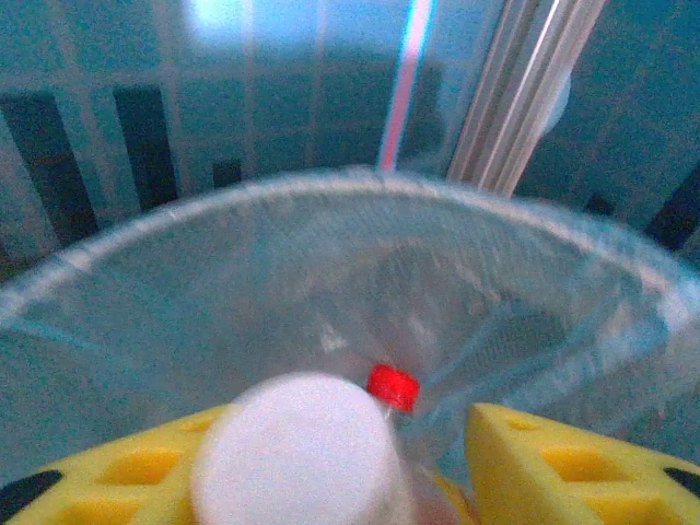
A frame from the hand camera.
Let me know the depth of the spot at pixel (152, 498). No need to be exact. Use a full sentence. The image puts the spot at pixel (152, 498) at a depth of 6 cm.
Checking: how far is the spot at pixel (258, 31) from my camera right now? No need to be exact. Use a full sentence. Along the camera's viewing axis, the spot at pixel (258, 31) is 20 cm out.
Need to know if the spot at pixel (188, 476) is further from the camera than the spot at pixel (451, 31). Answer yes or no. No
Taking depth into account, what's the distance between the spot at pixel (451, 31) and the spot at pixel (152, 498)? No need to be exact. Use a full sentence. The segment joining the spot at pixel (451, 31) and the spot at pixel (152, 498) has a length of 27 cm.
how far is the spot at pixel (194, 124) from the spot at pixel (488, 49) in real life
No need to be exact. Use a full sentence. The spot at pixel (194, 124) lies at a distance from the spot at pixel (488, 49) of about 19 cm.
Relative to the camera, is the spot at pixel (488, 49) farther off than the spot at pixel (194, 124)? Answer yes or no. Yes
